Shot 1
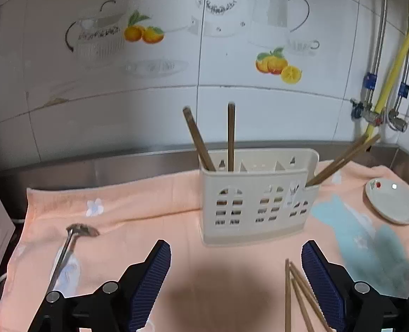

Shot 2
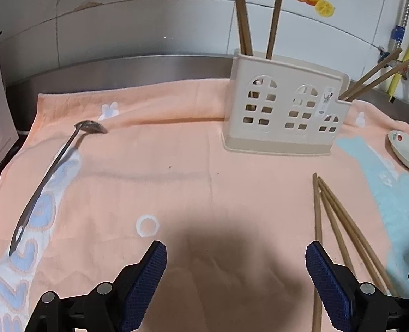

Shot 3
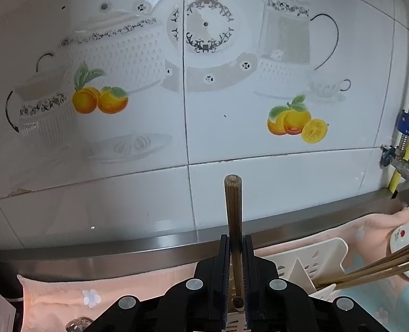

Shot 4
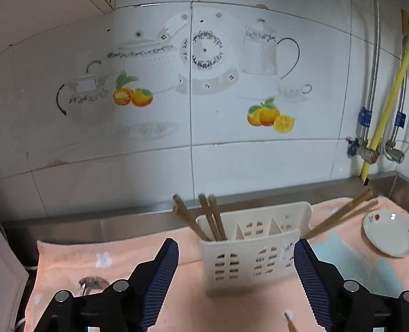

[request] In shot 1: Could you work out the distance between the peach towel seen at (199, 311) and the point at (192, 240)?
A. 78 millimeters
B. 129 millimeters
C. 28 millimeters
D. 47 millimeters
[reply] B
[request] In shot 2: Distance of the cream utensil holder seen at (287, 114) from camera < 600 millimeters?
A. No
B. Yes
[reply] B
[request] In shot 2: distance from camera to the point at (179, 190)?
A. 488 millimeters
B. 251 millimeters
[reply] B
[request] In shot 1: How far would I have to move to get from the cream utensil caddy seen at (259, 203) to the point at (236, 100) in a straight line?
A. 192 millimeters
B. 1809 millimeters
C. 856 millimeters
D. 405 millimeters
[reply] A
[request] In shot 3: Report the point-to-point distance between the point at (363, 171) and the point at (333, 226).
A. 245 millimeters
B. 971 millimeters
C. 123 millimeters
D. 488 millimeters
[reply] C
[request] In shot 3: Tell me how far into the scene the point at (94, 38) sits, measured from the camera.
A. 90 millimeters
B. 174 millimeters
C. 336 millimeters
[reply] B
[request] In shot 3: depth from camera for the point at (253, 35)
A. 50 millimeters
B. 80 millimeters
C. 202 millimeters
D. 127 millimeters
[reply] C
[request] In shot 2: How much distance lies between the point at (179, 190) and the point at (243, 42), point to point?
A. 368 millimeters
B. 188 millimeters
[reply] B
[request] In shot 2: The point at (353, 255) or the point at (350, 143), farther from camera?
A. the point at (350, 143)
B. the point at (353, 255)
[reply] A
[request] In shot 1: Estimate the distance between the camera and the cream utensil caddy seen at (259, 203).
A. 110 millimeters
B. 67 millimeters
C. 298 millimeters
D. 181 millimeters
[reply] C
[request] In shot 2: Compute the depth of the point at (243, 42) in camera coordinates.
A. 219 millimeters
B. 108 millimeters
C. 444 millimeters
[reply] A
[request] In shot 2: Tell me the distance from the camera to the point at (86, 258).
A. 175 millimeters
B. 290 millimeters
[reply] A
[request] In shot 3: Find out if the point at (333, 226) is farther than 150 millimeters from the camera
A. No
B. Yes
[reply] B
